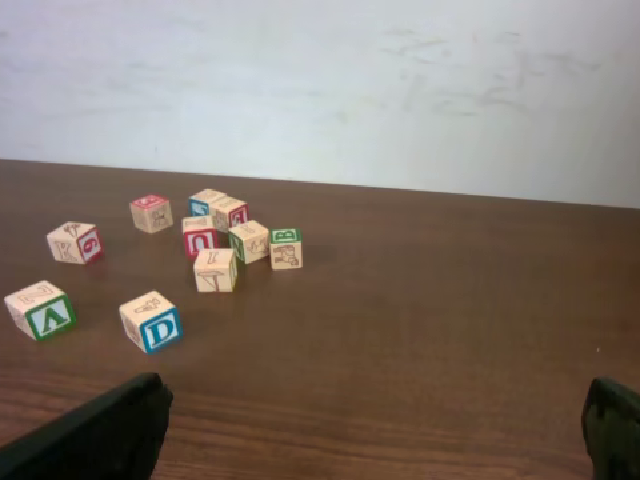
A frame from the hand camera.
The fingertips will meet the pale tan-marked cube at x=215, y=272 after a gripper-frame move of 14 centimeters to the left, 11 centimeters down and 26 centimeters forward.
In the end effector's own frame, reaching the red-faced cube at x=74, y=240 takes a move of 28 centimeters to the left, 10 centimeters down and 29 centimeters forward.
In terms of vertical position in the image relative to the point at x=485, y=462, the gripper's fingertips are further up.
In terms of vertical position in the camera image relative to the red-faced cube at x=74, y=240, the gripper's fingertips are further down.
